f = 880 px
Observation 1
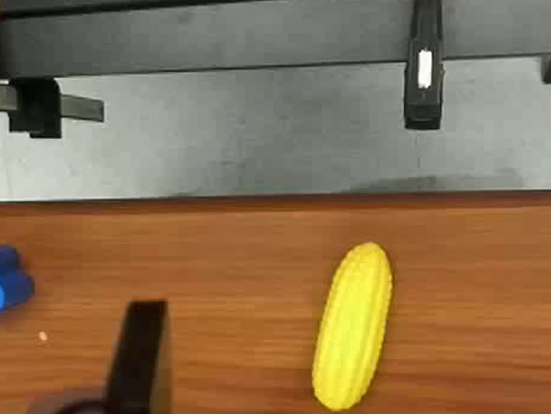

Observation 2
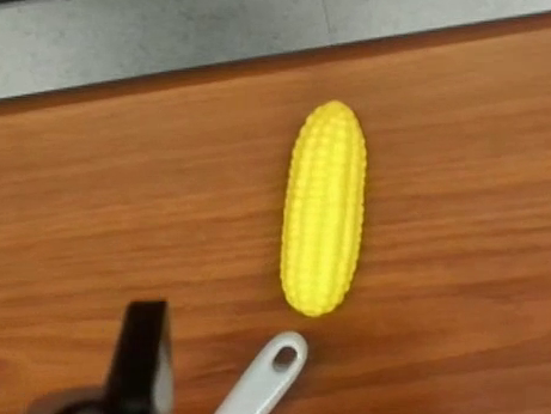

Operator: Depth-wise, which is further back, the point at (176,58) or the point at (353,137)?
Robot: The point at (176,58), by depth.
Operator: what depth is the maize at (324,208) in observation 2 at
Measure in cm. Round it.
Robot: That's 35 cm.
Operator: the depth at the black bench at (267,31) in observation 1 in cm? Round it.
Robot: Approximately 52 cm.
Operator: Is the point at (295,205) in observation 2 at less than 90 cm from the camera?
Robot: yep
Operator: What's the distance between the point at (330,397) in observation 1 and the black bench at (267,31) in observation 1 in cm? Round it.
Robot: They're about 22 cm apart.
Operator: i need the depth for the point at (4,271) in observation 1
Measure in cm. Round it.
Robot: Around 51 cm.
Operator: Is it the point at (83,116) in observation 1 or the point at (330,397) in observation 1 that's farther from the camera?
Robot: Probably the point at (83,116) in observation 1.
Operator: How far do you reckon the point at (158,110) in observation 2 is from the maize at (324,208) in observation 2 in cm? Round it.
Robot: Just about 9 cm.
